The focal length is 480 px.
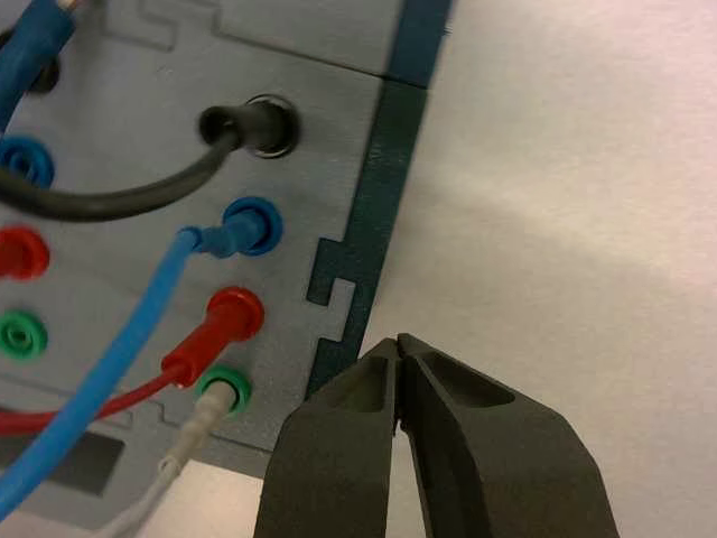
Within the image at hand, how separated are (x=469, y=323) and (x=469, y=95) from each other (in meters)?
0.092

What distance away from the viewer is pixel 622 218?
184 mm

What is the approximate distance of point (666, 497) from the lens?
21.5cm

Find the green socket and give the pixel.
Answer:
(224,388)

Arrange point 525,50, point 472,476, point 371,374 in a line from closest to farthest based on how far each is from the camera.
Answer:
point 472,476
point 371,374
point 525,50

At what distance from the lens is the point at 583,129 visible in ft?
0.579

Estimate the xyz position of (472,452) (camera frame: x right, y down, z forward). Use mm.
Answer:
(18, 28, 73)

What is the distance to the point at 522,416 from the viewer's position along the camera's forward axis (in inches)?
3.28

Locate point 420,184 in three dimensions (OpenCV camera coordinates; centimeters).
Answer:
(2.5, -3.4, 19.0)

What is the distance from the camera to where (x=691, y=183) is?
17.7cm

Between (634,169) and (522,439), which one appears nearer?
(522,439)

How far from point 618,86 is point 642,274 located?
73 millimetres

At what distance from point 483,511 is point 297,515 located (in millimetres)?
27

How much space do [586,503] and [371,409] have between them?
38 mm

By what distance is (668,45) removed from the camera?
164mm

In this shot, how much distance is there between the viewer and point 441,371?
108 mm

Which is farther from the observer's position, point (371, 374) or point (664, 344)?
point (664, 344)

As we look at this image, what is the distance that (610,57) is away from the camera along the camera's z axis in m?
0.168
